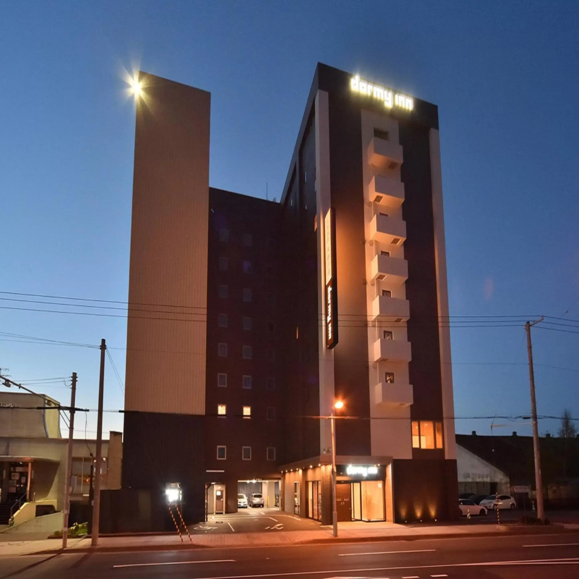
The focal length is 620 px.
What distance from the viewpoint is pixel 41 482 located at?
5244cm

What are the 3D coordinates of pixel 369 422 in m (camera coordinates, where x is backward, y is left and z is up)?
(-40.62, -5.29, -8.74)

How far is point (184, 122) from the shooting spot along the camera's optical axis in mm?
50531

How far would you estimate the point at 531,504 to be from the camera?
55.6 m

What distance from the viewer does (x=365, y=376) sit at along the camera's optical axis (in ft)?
136

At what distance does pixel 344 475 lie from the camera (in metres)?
39.1

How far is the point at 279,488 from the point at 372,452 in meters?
23.7

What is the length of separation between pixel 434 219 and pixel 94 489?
30791 mm

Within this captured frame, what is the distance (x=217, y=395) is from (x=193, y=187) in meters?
20.4

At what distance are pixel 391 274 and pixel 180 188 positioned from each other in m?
18.0

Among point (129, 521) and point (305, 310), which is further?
point (305, 310)

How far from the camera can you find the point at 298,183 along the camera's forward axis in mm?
54062

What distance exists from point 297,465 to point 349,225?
59.7 feet

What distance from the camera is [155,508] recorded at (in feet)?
124

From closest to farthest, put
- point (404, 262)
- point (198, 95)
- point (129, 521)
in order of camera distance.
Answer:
point (129, 521) → point (404, 262) → point (198, 95)

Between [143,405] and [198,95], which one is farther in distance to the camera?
[198,95]

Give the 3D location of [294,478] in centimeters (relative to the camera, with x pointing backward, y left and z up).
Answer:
(-5128, -37, -1571)

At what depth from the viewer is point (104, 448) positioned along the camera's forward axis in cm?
6088

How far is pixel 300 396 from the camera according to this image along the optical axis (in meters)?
48.5

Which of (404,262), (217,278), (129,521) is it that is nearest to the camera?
(129,521)

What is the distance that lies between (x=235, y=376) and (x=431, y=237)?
938 inches

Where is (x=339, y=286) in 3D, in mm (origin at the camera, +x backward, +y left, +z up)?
(-42031, -3401, 184)
